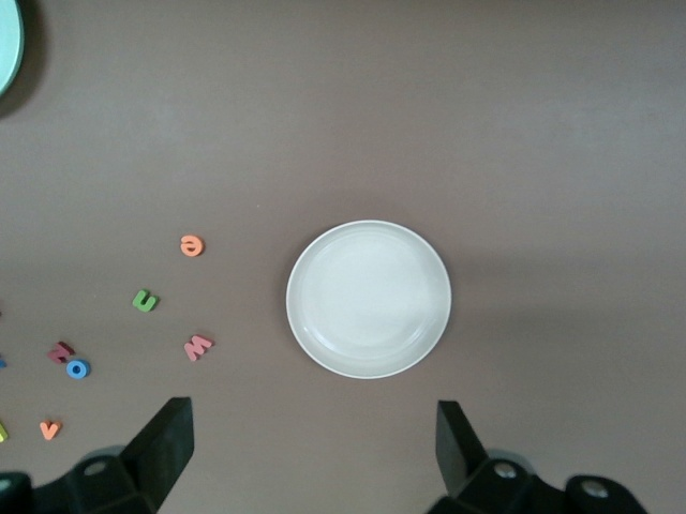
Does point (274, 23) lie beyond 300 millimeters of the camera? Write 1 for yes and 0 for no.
1

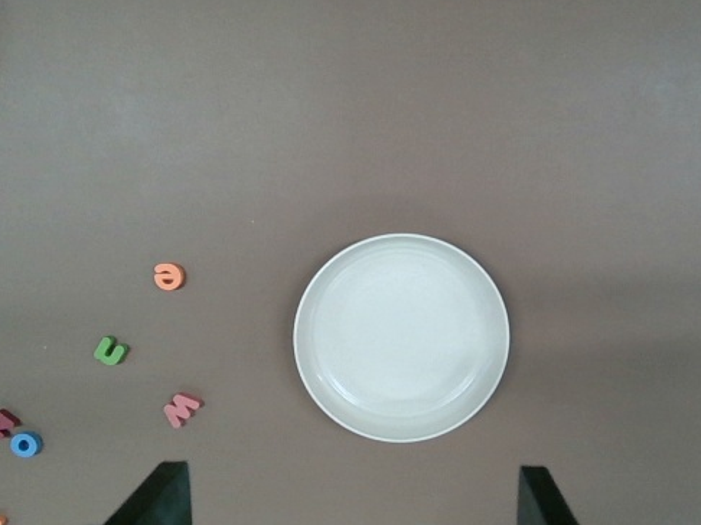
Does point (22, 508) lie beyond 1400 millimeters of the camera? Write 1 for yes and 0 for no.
0

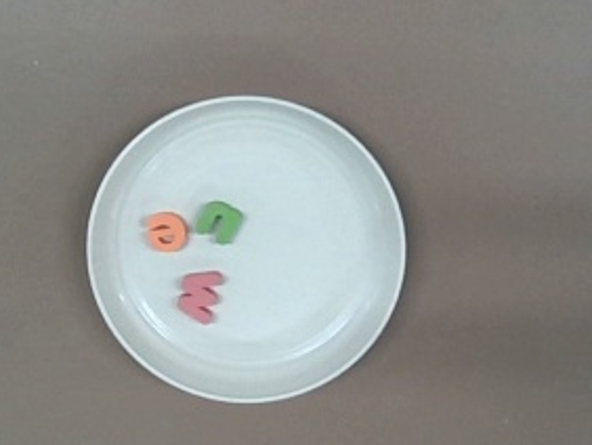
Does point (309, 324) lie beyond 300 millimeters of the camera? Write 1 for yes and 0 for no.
1

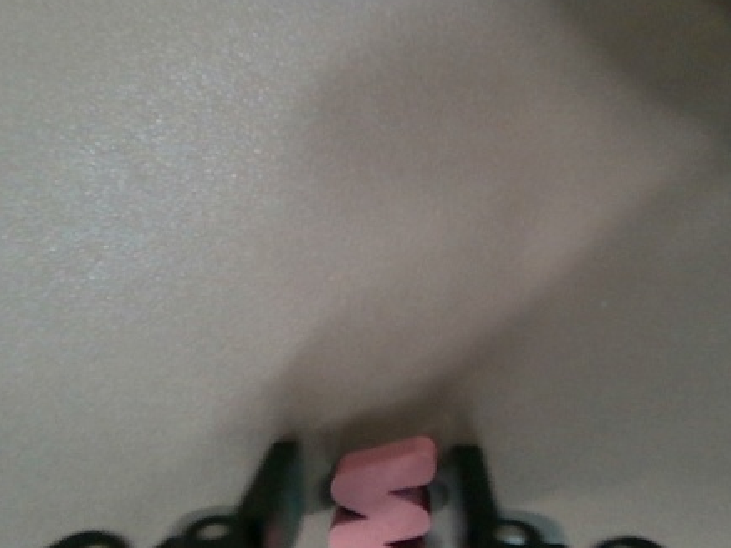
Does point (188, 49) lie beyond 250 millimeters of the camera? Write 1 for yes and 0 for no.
0

